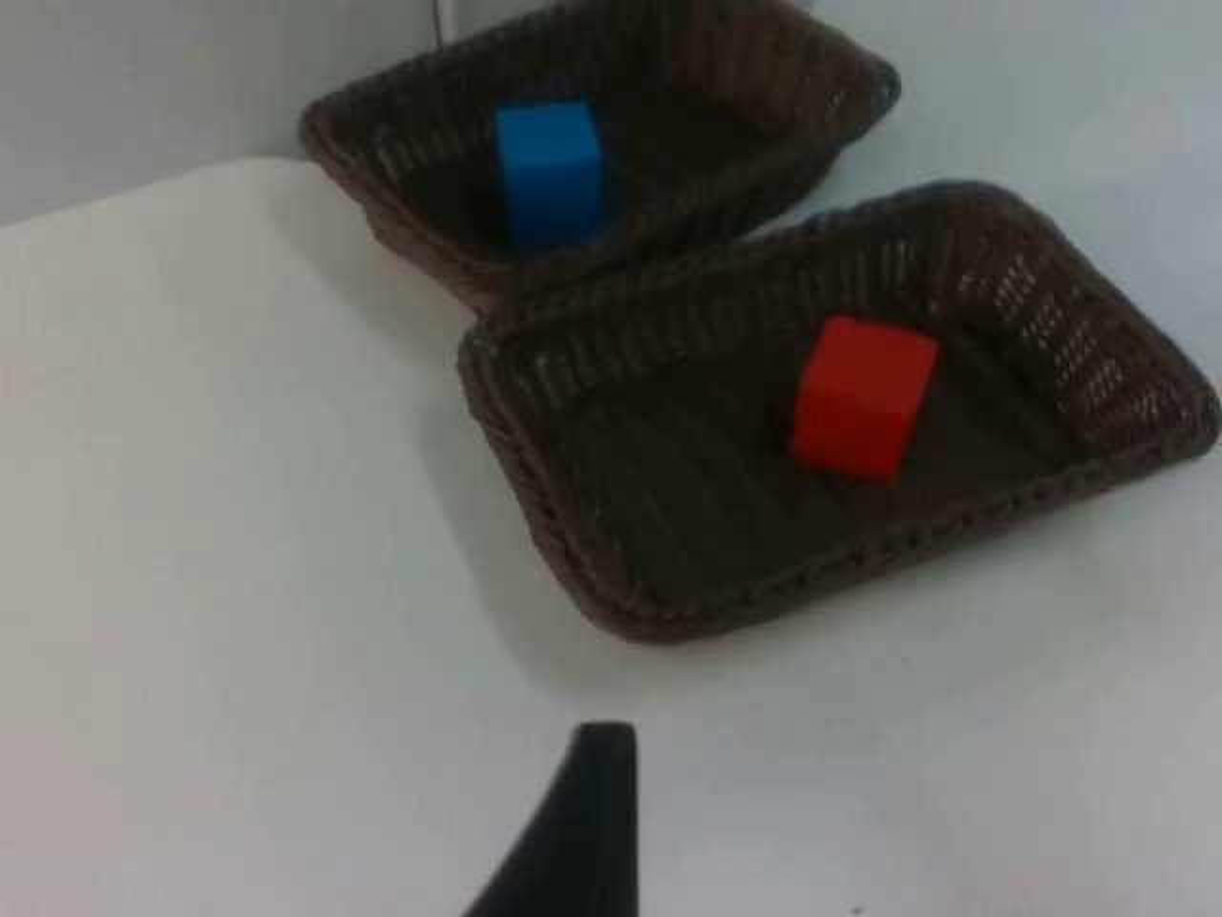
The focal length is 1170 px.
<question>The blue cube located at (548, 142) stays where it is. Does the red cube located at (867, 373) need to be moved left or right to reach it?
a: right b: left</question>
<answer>b</answer>
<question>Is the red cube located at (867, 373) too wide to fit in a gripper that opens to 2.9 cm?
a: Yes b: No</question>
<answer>a</answer>
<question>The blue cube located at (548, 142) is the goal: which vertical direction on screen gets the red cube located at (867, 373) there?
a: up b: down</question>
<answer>a</answer>
